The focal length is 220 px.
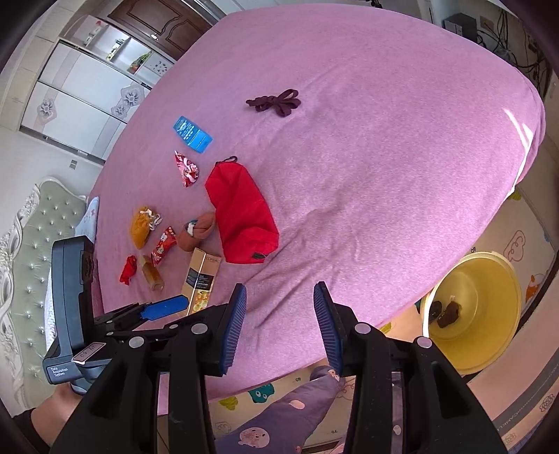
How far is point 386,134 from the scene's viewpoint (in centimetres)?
24.0

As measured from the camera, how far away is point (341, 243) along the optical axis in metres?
0.250

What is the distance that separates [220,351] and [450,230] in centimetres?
26.0

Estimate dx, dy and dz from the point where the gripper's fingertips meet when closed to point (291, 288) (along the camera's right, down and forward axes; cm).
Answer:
(1.6, 3.3, 14.0)

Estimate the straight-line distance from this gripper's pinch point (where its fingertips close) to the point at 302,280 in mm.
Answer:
139

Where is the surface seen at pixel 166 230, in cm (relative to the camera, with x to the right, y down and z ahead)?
(-26.3, -1.0, 45.3)

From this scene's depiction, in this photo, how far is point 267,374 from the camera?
282 millimetres

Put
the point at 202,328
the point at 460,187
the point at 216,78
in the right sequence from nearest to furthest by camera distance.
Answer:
the point at 202,328, the point at 460,187, the point at 216,78

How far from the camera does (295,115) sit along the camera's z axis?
34.2cm

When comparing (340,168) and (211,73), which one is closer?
(340,168)

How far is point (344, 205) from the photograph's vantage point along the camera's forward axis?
25.9cm

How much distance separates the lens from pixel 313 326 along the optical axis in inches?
9.76

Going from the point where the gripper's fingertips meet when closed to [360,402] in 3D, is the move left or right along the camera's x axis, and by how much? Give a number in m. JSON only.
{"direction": "right", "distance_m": 0.022}

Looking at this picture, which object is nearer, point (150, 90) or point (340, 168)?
point (340, 168)

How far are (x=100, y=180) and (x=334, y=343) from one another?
2062 millimetres

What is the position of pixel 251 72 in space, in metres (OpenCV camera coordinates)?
(-0.075, -0.440, 0.457)

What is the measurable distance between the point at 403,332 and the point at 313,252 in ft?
1.942

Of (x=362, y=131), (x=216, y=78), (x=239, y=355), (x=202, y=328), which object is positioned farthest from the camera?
(x=216, y=78)

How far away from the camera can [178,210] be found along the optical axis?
1.545 feet

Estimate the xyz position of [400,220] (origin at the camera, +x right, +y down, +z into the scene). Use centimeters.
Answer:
(13.9, -1.5, 21.6)

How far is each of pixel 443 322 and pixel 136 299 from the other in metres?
0.987

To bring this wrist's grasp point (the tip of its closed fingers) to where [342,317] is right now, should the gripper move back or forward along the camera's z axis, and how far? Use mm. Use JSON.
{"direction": "back", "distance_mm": 40}

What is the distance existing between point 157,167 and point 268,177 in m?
0.488

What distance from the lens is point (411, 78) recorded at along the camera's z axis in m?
0.225

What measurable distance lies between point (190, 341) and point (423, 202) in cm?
25.3

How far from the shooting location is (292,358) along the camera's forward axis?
10.37 inches

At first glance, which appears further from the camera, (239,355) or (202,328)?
(239,355)
